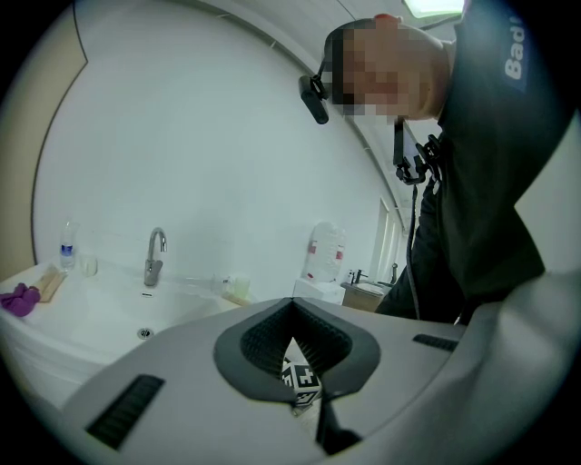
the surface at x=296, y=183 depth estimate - 0.942 m
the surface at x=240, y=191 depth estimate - 0.698 m
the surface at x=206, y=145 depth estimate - 0.544 m
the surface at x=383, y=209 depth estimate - 2.220 m
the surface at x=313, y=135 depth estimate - 1.007 m
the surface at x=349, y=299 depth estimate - 1.502 m
